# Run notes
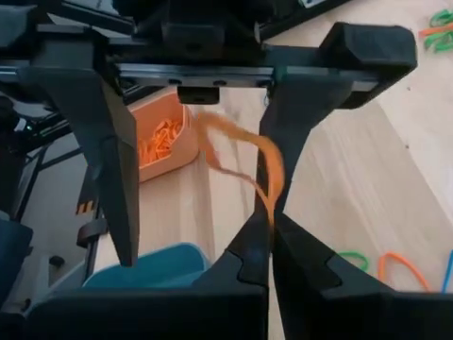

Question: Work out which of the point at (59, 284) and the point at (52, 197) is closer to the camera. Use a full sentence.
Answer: Measured from the camera, the closer of the point at (59, 284) and the point at (52, 197) is the point at (59, 284).

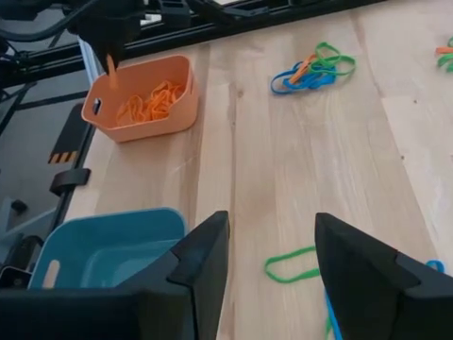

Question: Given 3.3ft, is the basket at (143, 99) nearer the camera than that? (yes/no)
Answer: yes

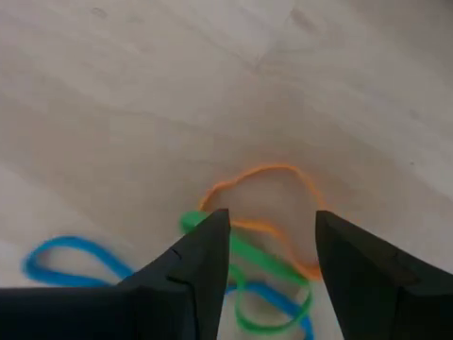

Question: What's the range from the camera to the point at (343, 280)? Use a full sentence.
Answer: The point at (343, 280) has a depth from the camera of 0.3ft.

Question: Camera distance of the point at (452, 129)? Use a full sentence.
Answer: The camera is separated from the point at (452, 129) by 0.4ft.

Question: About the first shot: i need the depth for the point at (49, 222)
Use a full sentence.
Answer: From where the picture was taken, the point at (49, 222) is about 6.5ft away.

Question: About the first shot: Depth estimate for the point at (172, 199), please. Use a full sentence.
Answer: The distance from the camera to the point at (172, 199) is 1.4ft.

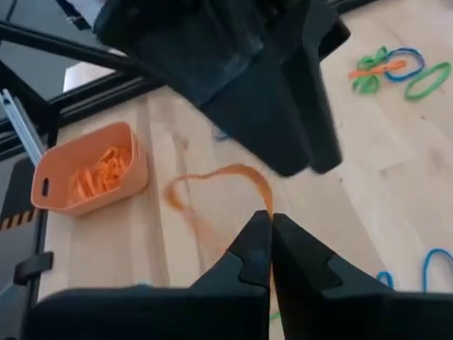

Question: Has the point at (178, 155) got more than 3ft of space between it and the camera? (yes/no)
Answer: no

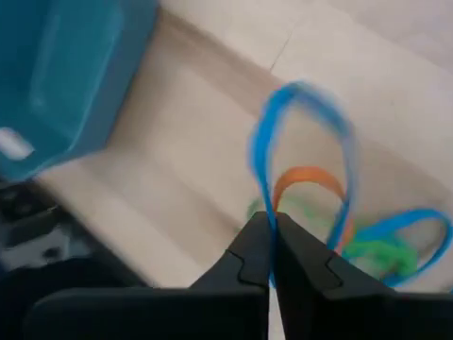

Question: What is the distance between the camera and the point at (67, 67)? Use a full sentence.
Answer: Relative to the camera, the point at (67, 67) sits at a depth of 0.8ft.

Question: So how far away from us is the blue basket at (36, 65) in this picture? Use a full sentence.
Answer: In this image, the depth of the blue basket at (36, 65) is roughly 0.8ft.

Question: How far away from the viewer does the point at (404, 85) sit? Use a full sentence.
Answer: The point at (404, 85) lies at roughly 0.5ft from the camera.

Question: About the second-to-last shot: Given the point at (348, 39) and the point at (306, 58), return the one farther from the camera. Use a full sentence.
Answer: Ranking the point at (348, 39) and the point at (306, 58) by depth, the farther comes out as the point at (348, 39).

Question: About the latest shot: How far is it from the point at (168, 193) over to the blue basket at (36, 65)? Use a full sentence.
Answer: The vector from the point at (168, 193) to the blue basket at (36, 65) has a length of 0.5ft.

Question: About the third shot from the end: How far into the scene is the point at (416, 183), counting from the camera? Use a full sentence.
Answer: Seen from the camera, the point at (416, 183) lies at a depth of 0.4ft.

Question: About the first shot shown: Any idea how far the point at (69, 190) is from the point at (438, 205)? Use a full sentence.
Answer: The 3D distance between the point at (69, 190) and the point at (438, 205) comes to 7.1ft.

